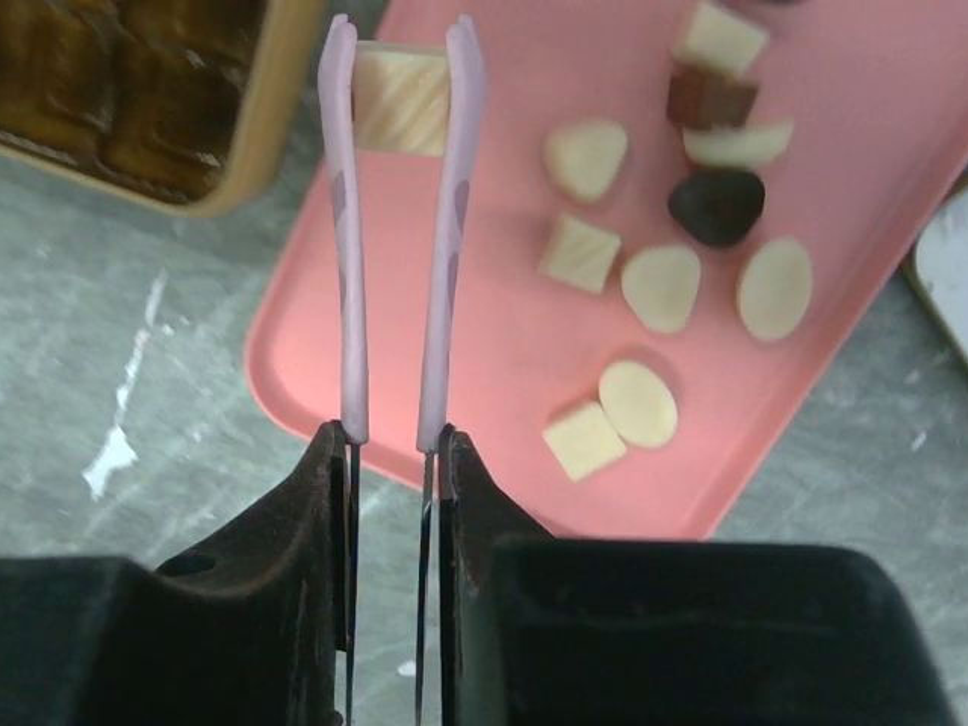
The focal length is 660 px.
Seen from the camera, the pink tray lies at a depth of 25cm.
A gripper closing on the chocolate at (710, 97) needs an opening of about 2cm.
The chocolate at (710, 97) has a depth from the camera of 22cm.
